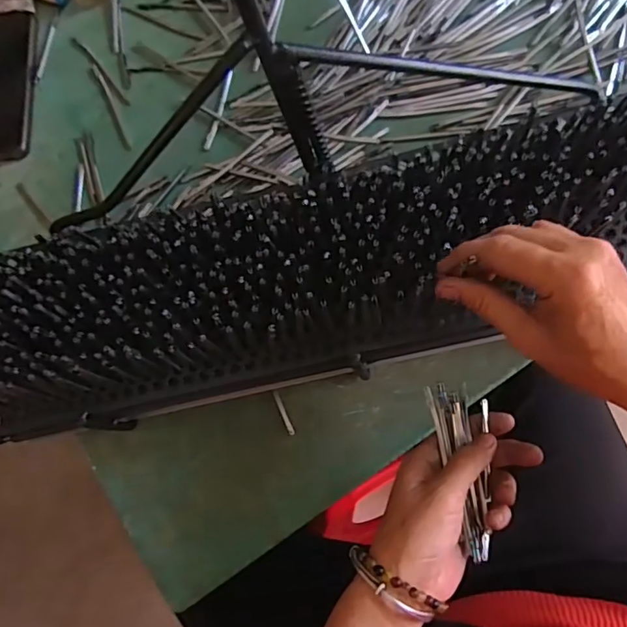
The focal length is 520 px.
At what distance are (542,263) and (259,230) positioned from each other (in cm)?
18.8

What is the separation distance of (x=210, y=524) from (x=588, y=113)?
1.412 ft

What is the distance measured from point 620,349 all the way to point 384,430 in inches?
8.94

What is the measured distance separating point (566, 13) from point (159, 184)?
0.415 meters

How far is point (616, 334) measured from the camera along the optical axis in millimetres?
244

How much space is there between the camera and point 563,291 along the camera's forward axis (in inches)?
9.53

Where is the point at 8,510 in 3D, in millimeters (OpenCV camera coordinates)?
(-682, 451, 1206)

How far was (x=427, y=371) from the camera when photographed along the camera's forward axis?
43.5cm

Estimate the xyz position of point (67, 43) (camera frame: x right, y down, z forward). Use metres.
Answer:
(-0.252, -0.277, 0.587)

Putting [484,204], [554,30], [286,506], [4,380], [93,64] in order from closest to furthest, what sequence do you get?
1. [484,204]
2. [4,380]
3. [286,506]
4. [554,30]
5. [93,64]

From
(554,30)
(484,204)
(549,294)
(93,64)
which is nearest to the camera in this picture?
(549,294)

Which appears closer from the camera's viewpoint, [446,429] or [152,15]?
[446,429]

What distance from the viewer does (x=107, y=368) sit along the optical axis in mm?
367

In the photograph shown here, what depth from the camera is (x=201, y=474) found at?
0.460m

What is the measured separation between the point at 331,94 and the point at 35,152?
312 millimetres

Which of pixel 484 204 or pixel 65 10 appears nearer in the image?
pixel 484 204

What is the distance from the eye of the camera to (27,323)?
37.9 centimetres

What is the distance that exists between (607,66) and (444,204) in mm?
267

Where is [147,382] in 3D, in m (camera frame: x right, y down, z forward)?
(-0.121, 0.053, 0.392)

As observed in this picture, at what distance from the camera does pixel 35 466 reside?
1.179 meters

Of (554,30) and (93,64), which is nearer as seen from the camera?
(554,30)

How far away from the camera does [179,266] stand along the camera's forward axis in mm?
364

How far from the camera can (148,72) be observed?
0.567 meters
